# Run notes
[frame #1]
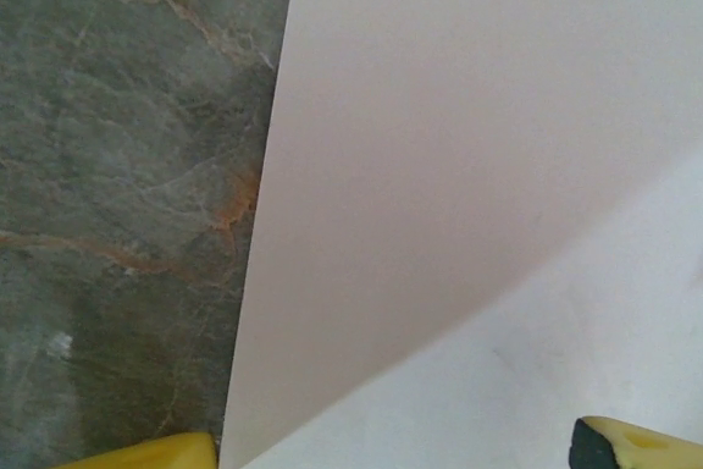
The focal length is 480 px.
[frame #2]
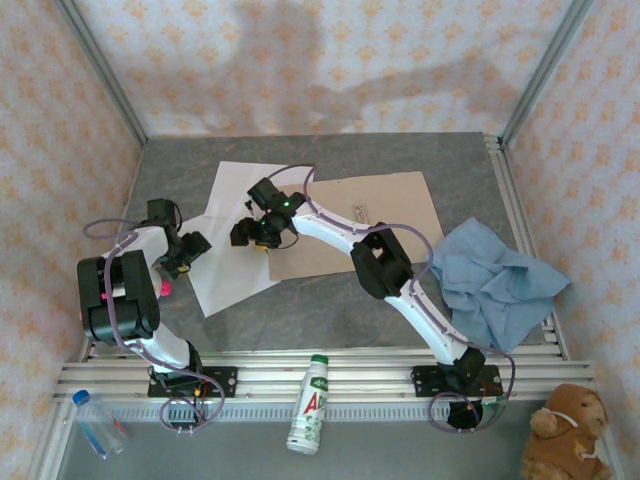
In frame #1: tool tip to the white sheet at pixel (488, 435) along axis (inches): 0.4
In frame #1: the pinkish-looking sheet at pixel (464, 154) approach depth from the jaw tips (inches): 0.8
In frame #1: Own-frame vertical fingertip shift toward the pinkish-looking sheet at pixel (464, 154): up
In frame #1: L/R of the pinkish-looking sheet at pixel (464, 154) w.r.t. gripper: right
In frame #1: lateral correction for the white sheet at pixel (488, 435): right
